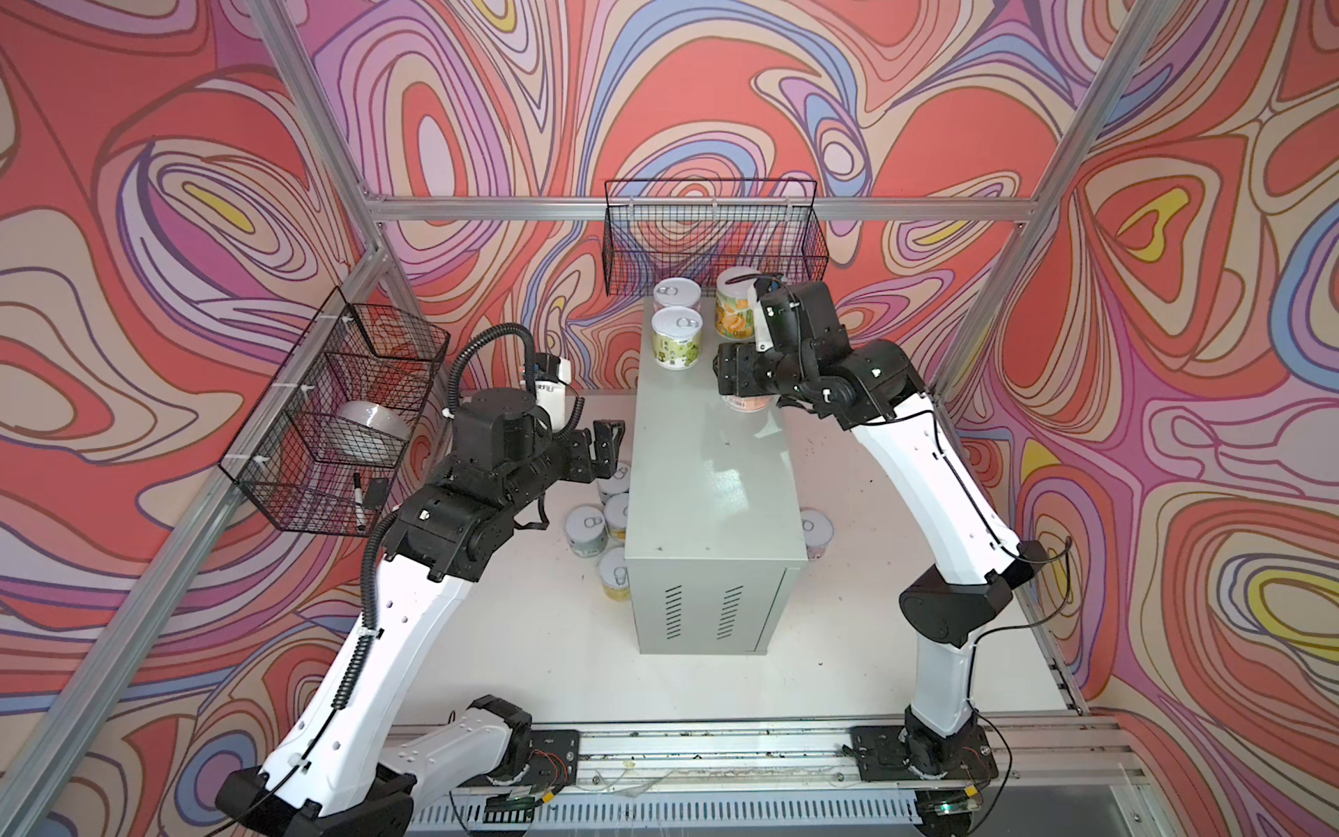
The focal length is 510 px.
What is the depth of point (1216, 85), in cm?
63.8
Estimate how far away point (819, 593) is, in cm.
93.0
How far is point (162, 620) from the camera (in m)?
0.524
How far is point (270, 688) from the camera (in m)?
0.700
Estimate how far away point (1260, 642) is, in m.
0.583
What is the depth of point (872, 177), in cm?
91.9
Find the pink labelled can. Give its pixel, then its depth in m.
(676, 291), 0.807 m
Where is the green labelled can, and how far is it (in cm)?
(677, 329), 75.2 cm
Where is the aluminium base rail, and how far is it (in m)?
(1012, 758), 0.680 m
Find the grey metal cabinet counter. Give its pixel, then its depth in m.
(716, 545), 0.588 m
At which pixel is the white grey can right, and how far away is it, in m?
(817, 528), 0.946 m
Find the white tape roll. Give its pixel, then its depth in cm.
(384, 421), 74.4 cm
